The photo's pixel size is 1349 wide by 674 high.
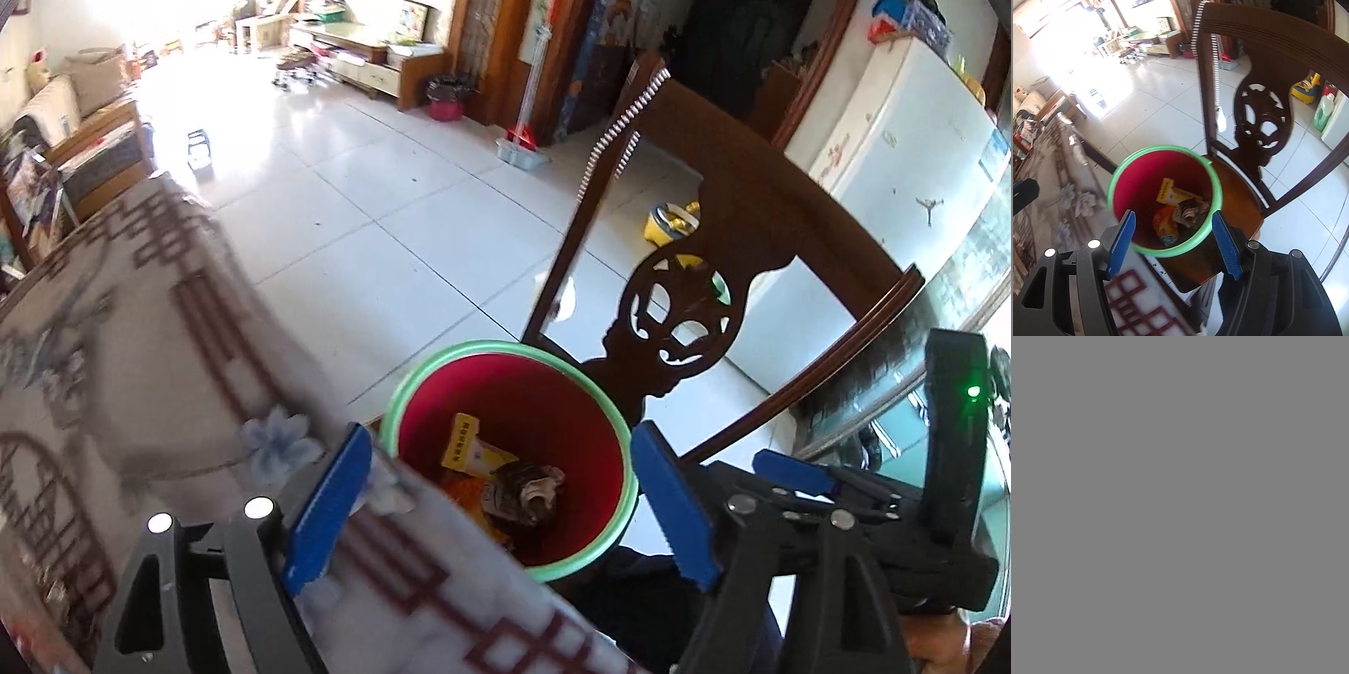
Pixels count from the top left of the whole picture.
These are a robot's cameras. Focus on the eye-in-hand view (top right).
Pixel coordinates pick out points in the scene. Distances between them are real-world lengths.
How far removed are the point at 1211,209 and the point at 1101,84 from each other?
2.95m

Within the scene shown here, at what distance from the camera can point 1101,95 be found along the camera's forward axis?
206.6cm

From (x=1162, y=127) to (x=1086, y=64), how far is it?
4678 millimetres

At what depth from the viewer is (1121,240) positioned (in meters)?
0.08

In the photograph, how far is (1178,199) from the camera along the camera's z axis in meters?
0.46

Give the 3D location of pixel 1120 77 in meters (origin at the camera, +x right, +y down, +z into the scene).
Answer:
(-0.972, -1.518, 2.194)

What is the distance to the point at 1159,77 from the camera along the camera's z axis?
1.81 m

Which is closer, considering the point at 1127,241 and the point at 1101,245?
the point at 1101,245

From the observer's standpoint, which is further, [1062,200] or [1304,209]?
[1304,209]

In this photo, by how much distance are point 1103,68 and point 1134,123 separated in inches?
103.64

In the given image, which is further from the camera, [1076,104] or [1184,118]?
[1076,104]

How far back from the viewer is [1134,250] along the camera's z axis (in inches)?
9.20

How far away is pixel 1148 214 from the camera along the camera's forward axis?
0.48 metres

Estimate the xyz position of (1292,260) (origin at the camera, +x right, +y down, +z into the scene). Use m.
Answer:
(0.058, 0.046, 0.056)

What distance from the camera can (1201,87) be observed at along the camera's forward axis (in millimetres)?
397

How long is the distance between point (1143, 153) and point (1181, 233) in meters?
0.24

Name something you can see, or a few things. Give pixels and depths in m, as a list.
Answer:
- dark carved wooden chair (1263, 124): 0.325 m

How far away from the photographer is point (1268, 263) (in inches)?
2.23
